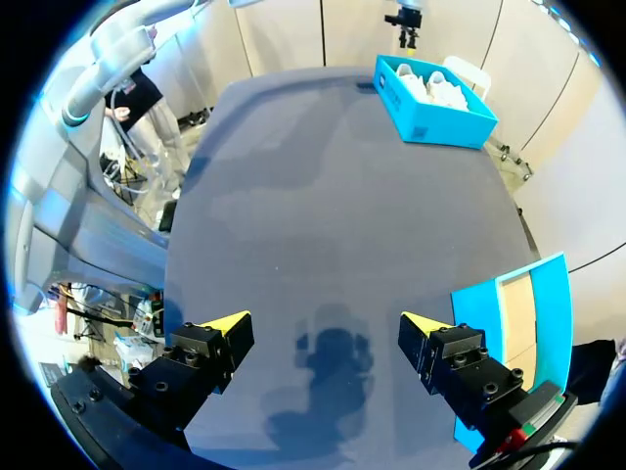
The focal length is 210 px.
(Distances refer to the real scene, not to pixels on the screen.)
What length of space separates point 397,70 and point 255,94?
0.55m

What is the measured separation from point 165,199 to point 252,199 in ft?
5.29

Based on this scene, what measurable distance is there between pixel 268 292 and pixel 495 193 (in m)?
0.65

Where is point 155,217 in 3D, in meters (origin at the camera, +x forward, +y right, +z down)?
(1.353, -1.529, -0.205)

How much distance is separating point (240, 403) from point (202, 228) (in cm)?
40.2

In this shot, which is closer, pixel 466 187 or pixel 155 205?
pixel 466 187

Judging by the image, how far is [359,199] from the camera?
17.18 inches

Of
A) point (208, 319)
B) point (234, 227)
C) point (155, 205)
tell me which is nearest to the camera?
point (208, 319)

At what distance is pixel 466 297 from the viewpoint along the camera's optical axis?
0.30 metres

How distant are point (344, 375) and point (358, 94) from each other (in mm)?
817

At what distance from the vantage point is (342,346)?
0.34 metres

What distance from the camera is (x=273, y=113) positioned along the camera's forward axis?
1.859 feet

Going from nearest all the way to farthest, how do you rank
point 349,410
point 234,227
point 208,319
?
point 349,410, point 208,319, point 234,227

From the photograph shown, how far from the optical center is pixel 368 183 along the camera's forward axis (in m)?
0.45

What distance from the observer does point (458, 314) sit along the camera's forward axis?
0.33 metres

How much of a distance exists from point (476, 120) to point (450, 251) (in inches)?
15.29

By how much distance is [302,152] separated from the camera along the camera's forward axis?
19.37 inches

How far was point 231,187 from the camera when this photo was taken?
0.46m

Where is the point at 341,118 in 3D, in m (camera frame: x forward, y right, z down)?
(0.538, 0.045, -0.363)

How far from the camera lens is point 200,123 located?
175.8 cm

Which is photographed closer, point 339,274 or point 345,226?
point 339,274

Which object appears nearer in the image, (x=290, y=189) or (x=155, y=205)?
(x=290, y=189)

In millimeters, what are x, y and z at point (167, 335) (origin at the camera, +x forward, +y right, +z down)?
(337, -373, 221)
